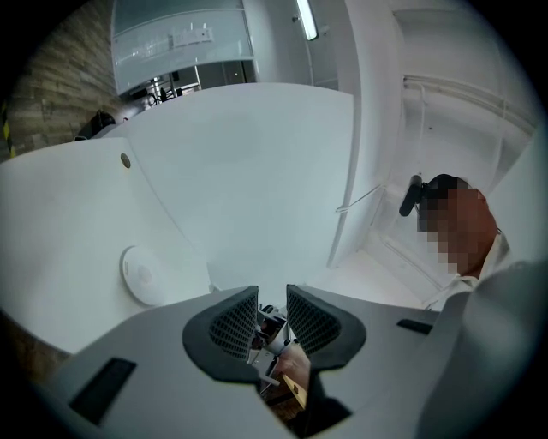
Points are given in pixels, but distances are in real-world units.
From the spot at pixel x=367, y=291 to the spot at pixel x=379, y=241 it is 0.89 metres.
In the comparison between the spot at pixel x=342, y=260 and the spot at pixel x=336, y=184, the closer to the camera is the spot at pixel x=336, y=184.
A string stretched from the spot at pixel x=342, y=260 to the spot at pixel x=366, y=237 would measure 0.63 metres.
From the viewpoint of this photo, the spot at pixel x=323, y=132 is 0.70 metres away.
